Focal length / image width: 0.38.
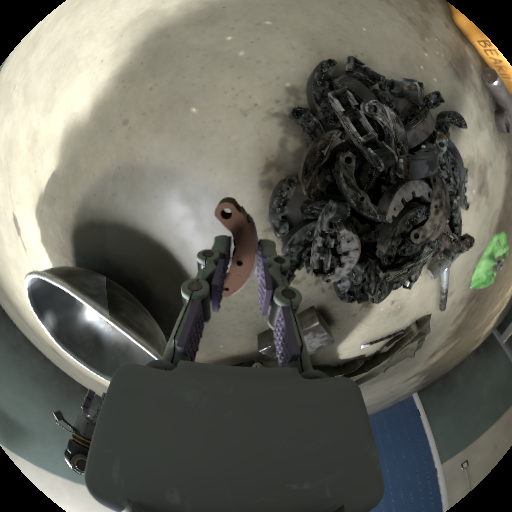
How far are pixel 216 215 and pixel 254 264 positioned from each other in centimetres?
4.8

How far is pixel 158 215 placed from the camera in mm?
227

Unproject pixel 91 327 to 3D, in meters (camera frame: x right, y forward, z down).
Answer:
(-0.405, 0.326, 0.176)

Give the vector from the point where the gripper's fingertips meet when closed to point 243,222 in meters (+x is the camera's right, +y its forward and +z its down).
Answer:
(0.001, -0.009, -0.027)

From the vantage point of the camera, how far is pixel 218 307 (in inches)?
4.23

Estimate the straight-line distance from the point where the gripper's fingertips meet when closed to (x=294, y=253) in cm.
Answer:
9.6

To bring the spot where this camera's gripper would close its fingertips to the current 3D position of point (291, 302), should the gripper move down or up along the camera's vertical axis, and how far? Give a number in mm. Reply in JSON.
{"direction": "down", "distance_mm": 19}

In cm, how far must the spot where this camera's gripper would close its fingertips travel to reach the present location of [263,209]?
10.8

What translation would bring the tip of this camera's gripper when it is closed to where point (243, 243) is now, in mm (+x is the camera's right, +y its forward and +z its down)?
(0, 0, -13)

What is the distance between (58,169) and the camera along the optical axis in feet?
0.559

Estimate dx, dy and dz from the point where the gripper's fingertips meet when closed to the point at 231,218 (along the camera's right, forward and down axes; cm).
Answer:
(-0.8, -1.1, -3.0)

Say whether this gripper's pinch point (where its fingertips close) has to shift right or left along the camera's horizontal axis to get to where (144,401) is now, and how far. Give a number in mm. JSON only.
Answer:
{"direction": "left", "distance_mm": 18}

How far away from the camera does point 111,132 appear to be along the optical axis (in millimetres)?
162

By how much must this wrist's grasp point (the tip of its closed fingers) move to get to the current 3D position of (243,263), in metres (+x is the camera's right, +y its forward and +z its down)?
(0.000, 0.009, 0.002)

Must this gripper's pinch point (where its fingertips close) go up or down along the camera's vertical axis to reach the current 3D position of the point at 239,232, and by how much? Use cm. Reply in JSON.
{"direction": "up", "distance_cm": 2.1}

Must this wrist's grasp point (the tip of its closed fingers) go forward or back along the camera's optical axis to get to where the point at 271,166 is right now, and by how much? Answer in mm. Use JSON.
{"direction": "forward", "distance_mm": 61}

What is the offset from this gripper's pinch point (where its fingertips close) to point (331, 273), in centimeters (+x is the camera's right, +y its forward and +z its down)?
(9.4, 6.4, 1.5)

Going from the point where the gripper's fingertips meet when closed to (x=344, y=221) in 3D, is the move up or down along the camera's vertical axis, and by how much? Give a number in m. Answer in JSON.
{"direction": "up", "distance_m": 0.036}

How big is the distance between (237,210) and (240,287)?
67 mm

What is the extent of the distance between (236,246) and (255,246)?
0.55 inches
